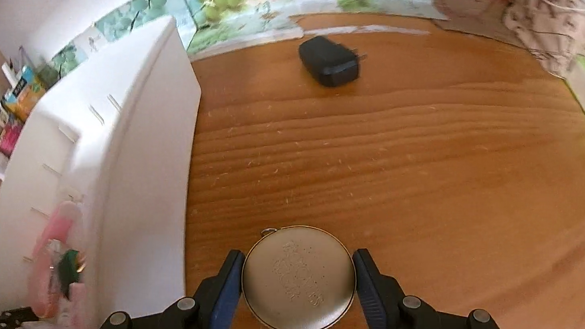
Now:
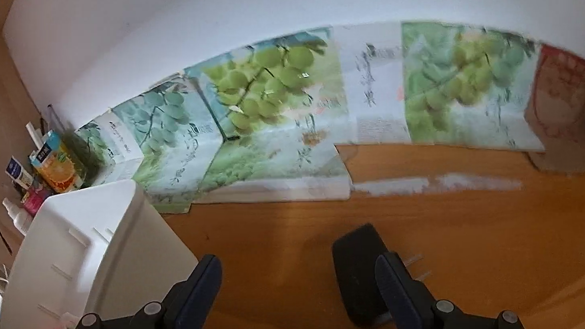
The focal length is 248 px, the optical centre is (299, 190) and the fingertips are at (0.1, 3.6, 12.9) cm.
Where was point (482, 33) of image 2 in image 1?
out of view
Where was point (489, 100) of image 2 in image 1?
out of view
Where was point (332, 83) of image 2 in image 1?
out of view
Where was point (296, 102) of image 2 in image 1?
out of view
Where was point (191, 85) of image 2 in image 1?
out of view
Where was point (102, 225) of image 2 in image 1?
[104, 95]
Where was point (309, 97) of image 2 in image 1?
out of view
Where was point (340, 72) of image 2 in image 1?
out of view
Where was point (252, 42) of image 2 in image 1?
out of view
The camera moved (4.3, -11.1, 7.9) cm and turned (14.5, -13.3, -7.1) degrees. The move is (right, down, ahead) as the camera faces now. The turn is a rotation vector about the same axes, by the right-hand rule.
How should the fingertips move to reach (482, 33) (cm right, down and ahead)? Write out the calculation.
Same point in image 1: out of view, so can't triangulate
Depth by eye ≈ 14.4 cm
Right of the camera ≈ 16.7 cm
Down from the camera ≈ -14.3 cm
From the fingertips = (right, down, depth) − fingertips = (16.7, -14.3, 14.4) − (0.1, 3.6, 12.9) = (16.6, -17.9, 1.5) cm
Between the fingers? no
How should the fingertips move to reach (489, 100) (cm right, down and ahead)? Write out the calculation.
Same point in image 1: out of view, so can't triangulate
Depth by eye ≈ 19.3 cm
Right of the camera ≈ 20.3 cm
Down from the camera ≈ -9.6 cm
From the fingertips = (right, down, depth) − fingertips = (20.3, -9.6, 19.3) − (0.1, 3.6, 12.9) = (20.2, -13.2, 6.4) cm
Between the fingers? no
